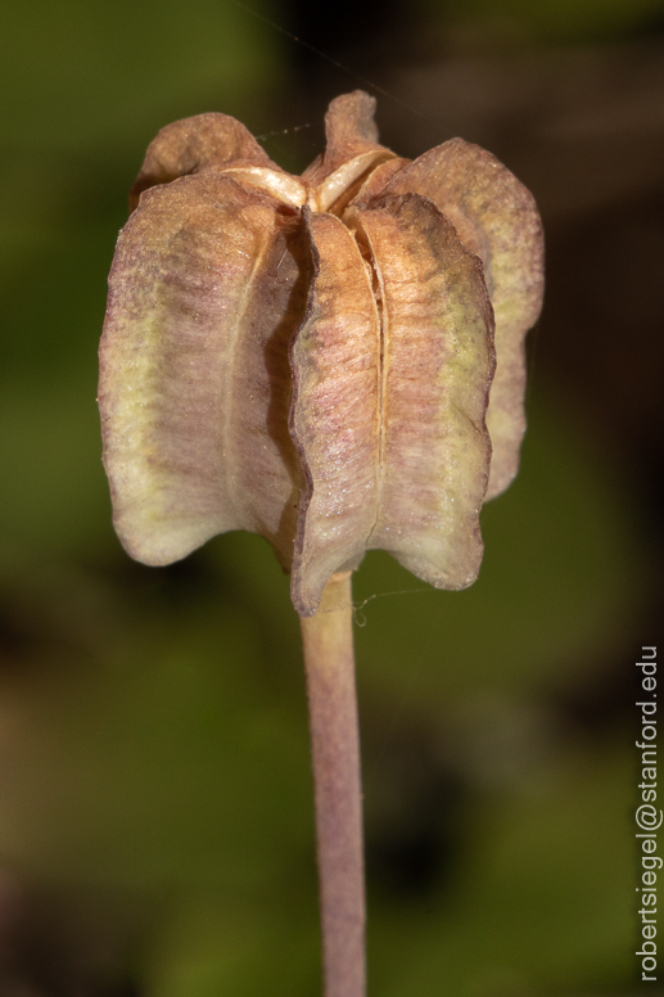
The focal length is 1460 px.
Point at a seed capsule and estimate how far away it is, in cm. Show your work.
Location: (319, 350)
Edges: (249, 527), (373, 103)
Size in pixels = sqrt((373 - 249)**2 + (527 - 103)**2) = 442 px
Actual size ~ 1.9 cm
Distance = focal length * actual size / size in pixels = 1460 * 1.9 / 442 = 6.3 cm
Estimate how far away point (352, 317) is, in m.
0.060
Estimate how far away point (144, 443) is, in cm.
6.5
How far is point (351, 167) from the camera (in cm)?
6.5
